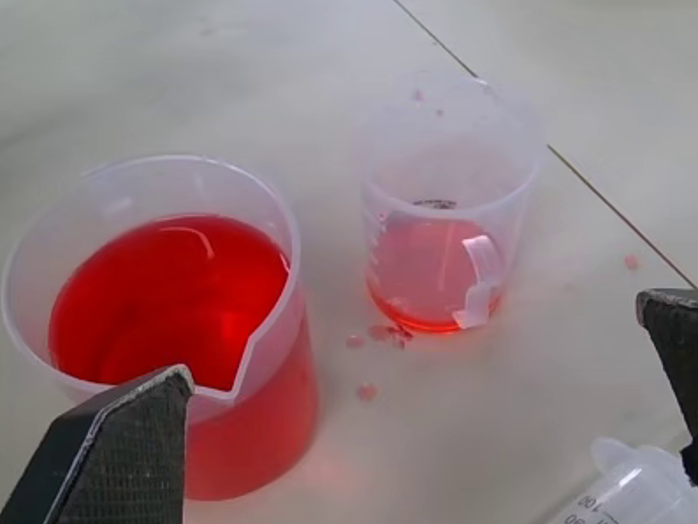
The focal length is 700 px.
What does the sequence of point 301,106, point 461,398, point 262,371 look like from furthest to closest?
point 301,106 > point 461,398 > point 262,371

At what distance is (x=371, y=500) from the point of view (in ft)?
0.833

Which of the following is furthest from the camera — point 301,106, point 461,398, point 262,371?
point 301,106

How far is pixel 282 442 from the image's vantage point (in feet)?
0.787

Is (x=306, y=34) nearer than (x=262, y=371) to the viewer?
No

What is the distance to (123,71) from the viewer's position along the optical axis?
0.419 metres

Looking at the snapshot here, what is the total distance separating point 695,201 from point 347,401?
20.1 centimetres

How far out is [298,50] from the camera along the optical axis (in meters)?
0.422

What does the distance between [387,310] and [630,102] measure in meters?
0.192

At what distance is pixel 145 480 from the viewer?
0.081m

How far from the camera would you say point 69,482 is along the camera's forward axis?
0.066 metres

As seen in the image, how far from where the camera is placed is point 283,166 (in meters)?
0.360

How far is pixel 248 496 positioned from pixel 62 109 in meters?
0.258

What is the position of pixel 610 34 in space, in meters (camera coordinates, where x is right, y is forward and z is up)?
(0.157, 0.425, 0.136)

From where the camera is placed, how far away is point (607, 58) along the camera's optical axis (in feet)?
1.349

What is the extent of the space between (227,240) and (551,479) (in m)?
0.149

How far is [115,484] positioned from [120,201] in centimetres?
16.8

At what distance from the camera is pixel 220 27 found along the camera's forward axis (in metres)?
0.441

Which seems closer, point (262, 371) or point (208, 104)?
point (262, 371)

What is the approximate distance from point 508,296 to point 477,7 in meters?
0.224

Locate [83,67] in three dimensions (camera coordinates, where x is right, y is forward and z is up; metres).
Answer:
(-0.159, 0.423, 0.115)

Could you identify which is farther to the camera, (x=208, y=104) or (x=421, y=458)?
(x=208, y=104)

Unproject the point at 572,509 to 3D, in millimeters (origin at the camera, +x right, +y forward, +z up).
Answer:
(81, 242, -89)
